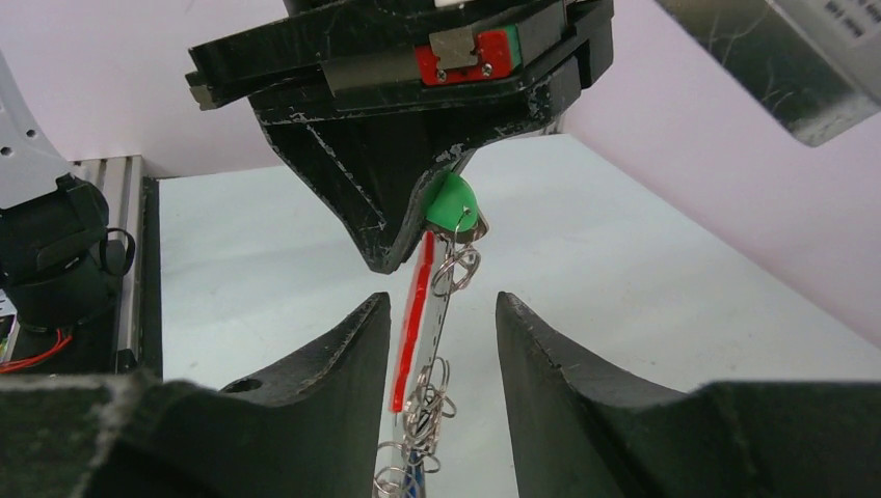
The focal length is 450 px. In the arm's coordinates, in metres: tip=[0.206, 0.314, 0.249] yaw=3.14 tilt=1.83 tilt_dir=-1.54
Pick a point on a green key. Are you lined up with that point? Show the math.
Green key: pixel (454, 202)
Going straight down, the gripper lands at: (442, 302)
Gap right in the image ≈ 0.001 m
Gap up in the image ≈ 0.017 m
Image right, in the arm's axes = (cos(yaw), sin(yaw)) = (cos(3.14), sin(3.14)) = (-1.000, 0.002)
Image up, in the arm's axes = (-sin(yaw), cos(yaw)) = (-0.002, -1.000)
Move = gap right · image right + gap up · image up = 0.001 · (-1.000, 0.002) + 0.017 · (-0.002, -1.000) = (-0.001, -0.017) m
New position = tip + move = (0.206, 0.314) + (-0.001, -0.017) = (0.205, 0.297) m
Length of the move = √((-0.001)² + (-0.017)²) = 0.017 m
Lined up (within 0.02 m)? 0.017 < 0.02, so yes
